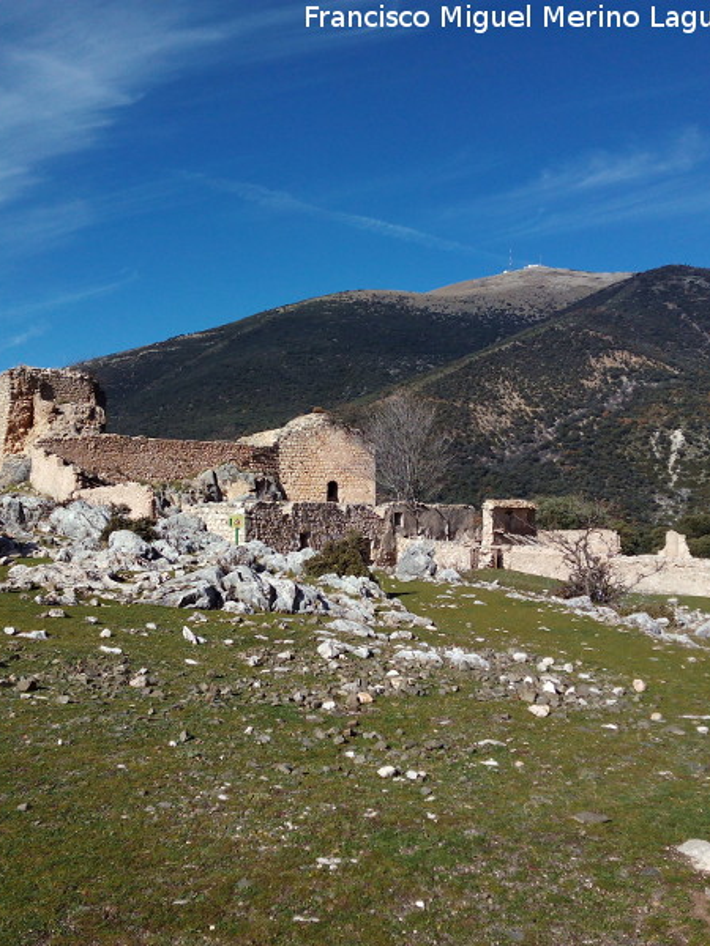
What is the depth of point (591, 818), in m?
5.684
